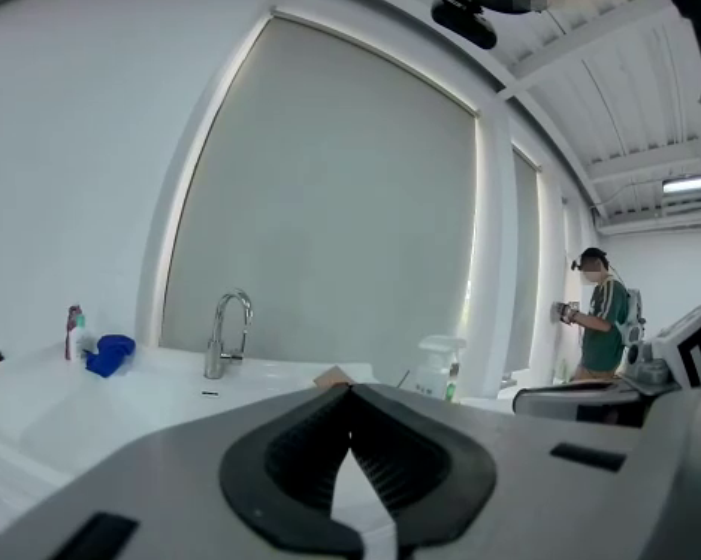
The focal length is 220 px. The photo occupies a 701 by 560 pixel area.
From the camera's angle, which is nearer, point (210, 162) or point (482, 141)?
point (210, 162)

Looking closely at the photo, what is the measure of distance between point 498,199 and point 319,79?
1285mm

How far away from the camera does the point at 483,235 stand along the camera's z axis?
133.5 cm

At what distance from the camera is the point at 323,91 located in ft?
3.079

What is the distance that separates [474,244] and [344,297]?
987mm

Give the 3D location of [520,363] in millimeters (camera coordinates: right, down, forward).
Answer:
(1512, 746, 1658)

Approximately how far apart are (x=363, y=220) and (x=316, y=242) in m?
0.258

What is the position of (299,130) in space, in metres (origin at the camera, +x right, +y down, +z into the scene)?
(-0.229, -0.676, 0.895)

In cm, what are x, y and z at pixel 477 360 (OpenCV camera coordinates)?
(77.1, 49.2, 122.2)

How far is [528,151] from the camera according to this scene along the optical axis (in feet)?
5.648

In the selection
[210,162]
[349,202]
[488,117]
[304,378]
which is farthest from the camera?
[488,117]

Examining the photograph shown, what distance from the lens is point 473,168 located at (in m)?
1.399

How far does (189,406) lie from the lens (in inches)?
16.54

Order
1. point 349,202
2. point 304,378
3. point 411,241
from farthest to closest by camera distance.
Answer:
1. point 411,241
2. point 349,202
3. point 304,378

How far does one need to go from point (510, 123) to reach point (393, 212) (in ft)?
5.211

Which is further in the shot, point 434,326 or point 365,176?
point 434,326

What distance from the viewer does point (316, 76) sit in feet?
3.023

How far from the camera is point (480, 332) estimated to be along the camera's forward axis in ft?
4.097

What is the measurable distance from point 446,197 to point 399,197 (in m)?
0.365

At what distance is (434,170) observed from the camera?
1.226 metres

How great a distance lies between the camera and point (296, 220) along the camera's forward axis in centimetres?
89.6

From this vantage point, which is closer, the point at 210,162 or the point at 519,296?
the point at 210,162

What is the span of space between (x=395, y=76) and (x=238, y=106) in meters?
1.011
